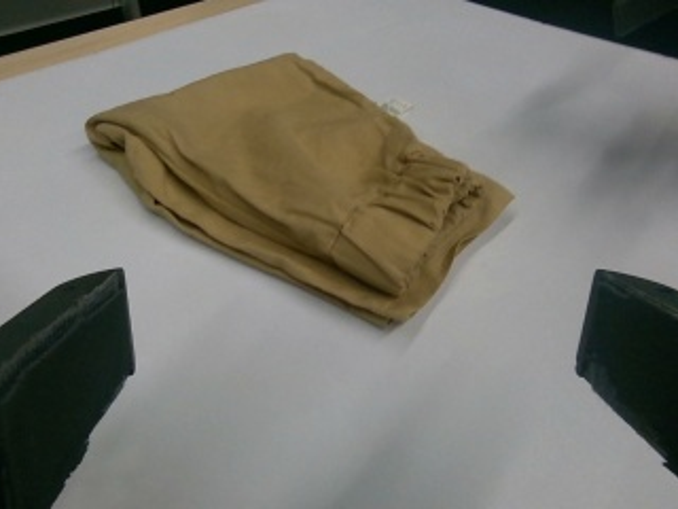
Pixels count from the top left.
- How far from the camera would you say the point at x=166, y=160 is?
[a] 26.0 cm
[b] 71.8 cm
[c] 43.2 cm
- a
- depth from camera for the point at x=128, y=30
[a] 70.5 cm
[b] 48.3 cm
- b
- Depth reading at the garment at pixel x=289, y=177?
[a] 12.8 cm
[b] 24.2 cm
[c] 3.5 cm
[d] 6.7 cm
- b
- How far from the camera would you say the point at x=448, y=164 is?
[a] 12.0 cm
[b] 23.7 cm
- b
